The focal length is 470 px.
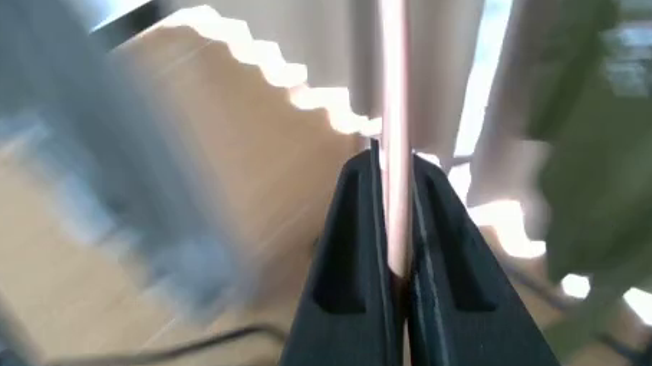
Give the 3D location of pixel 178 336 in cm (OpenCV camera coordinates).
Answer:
(-34.6, 36.3, 111.4)

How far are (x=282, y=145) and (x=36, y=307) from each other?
756 millimetres

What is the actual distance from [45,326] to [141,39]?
3.402 feet

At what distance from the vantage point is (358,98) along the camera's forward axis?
127.9 centimetres

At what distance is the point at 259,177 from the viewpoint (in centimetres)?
132.7

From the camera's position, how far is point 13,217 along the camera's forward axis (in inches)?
54.43

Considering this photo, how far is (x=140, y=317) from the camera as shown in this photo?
115.6cm

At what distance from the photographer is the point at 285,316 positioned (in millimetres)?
1101

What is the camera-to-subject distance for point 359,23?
3.532 feet

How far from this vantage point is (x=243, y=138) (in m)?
1.413

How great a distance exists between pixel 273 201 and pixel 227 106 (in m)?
0.400

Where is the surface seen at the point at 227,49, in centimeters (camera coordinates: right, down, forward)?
(-33.7, -45.8, 162.9)

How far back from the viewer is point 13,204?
4.625 ft

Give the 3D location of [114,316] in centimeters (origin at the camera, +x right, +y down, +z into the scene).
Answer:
(-51.9, 32.9, 116.9)

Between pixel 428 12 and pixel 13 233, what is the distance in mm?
1263

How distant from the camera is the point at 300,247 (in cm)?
118.9

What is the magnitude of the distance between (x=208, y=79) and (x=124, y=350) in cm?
87.0

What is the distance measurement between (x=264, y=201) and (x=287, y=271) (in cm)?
21.9
